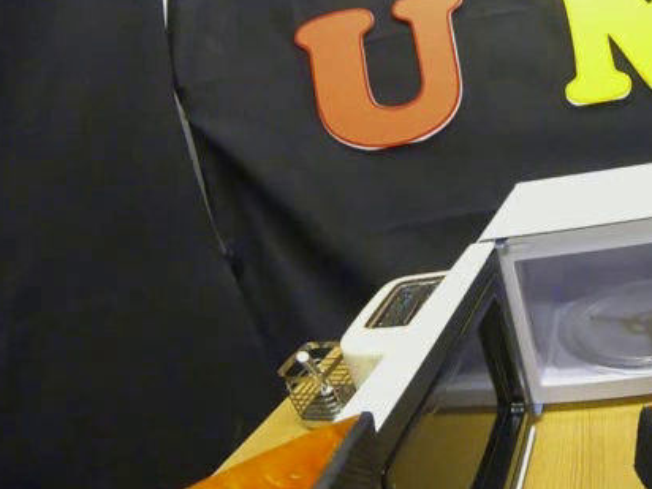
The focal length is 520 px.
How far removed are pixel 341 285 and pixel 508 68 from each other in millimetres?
532

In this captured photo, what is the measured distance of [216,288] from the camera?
3.216ft

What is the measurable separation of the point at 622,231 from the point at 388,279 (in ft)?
1.78

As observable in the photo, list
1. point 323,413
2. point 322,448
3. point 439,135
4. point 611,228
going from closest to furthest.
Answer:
point 322,448
point 611,228
point 323,413
point 439,135

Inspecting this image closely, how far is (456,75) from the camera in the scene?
0.76m

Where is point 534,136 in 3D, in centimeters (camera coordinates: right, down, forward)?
(32.4, -19.6, 73.4)

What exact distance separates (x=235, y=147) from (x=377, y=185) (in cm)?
28.4

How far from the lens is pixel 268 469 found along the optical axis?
0.12 metres

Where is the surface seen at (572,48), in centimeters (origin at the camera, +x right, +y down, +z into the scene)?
(36.8, -35.7, 67.1)

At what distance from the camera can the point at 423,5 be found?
0.75m

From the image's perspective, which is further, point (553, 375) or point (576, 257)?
point (553, 375)

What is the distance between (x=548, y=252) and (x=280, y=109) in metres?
0.62

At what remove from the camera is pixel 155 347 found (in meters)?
0.88

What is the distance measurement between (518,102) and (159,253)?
0.69m

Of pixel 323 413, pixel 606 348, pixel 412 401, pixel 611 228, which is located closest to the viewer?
pixel 412 401

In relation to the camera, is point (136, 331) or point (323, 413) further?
point (136, 331)

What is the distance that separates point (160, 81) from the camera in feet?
2.95

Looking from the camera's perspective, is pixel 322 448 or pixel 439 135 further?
pixel 439 135

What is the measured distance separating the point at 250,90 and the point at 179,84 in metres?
0.17

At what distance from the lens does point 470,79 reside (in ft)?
2.47

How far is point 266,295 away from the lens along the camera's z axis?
1.02 meters

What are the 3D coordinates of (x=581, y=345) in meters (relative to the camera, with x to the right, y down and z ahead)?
(0.290, 0.142, 0.528)

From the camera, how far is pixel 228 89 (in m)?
0.91
